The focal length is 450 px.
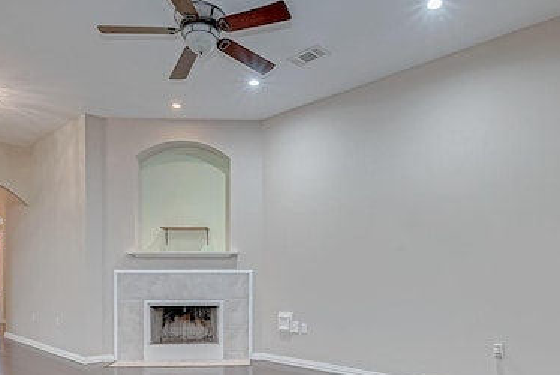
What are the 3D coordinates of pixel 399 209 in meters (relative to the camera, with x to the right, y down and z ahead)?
(1.15, 0.23, 4.58)

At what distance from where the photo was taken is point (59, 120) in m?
5.68

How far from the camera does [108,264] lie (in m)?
5.40

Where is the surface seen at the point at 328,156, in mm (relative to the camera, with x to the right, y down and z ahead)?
(522, -323, 5202)

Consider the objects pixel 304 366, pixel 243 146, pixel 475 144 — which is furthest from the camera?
pixel 243 146

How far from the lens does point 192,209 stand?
6038 mm

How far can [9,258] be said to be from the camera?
7.04 m

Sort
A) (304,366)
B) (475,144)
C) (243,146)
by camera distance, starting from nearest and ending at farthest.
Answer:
1. (475,144)
2. (304,366)
3. (243,146)

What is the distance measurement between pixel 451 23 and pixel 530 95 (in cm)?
87

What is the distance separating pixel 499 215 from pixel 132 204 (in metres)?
4.04

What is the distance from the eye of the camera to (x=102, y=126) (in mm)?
5657

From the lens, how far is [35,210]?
6.44 m

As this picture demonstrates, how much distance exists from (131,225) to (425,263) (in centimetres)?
348

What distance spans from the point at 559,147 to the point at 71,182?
5218mm

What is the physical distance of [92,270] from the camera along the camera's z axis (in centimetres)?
528

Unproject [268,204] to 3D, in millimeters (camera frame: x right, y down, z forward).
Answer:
(-158, 231, 5683)

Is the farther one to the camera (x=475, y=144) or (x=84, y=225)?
(x=84, y=225)

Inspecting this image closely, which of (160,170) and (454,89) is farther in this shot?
(160,170)

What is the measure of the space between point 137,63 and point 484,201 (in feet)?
10.9

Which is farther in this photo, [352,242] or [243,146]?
[243,146]

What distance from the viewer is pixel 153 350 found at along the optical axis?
205 inches

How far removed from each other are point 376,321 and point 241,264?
1835 millimetres

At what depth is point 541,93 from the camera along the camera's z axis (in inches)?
154
